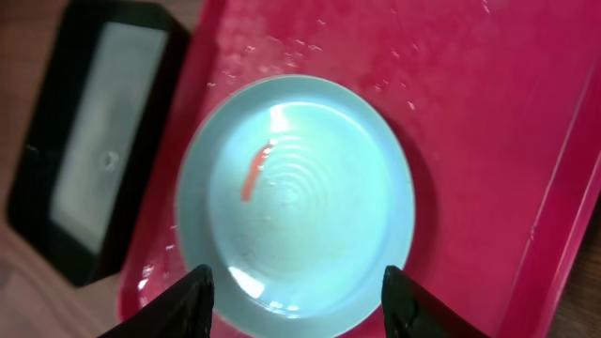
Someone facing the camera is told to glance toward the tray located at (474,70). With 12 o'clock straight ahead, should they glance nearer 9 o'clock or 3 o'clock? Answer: 9 o'clock
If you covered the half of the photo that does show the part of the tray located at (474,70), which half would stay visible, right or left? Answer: left
